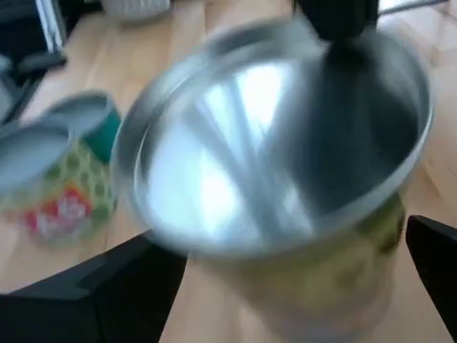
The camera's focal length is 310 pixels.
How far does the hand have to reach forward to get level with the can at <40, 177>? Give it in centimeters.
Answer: 5.7 cm
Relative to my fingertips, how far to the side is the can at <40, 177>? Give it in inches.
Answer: left by 5.3 in
